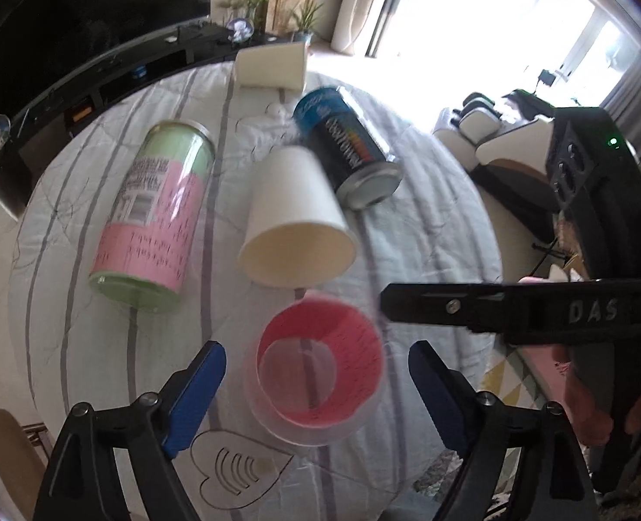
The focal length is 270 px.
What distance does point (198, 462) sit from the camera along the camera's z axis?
125 millimetres

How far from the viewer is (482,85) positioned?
184.8 centimetres

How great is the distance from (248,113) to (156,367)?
0.895ft

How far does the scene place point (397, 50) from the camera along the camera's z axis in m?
2.197

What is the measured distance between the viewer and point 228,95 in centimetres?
28.1

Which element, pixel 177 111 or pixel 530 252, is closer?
pixel 177 111

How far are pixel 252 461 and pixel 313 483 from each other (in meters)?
0.044

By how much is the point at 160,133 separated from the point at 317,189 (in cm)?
12.9

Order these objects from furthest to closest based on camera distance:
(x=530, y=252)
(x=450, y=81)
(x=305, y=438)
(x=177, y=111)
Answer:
(x=450, y=81) → (x=530, y=252) → (x=177, y=111) → (x=305, y=438)

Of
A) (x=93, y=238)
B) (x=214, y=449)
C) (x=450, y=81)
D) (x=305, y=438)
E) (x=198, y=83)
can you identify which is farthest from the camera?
(x=450, y=81)

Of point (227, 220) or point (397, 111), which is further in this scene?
point (397, 111)

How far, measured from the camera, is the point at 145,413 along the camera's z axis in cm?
5.8

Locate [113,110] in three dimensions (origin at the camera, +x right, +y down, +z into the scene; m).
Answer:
(-0.284, -0.214, 0.242)

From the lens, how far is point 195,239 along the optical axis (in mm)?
192

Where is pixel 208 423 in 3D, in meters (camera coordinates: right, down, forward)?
(-0.072, 0.106, 0.139)

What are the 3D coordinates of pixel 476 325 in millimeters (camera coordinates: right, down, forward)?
(58, 24, 86)

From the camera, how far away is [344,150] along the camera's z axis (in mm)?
194

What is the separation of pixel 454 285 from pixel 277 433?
99mm

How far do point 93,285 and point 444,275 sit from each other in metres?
0.272

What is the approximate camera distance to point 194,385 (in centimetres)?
7.9

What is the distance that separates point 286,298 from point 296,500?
0.149 meters

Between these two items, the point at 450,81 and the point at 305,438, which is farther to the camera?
the point at 450,81

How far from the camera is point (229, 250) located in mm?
195
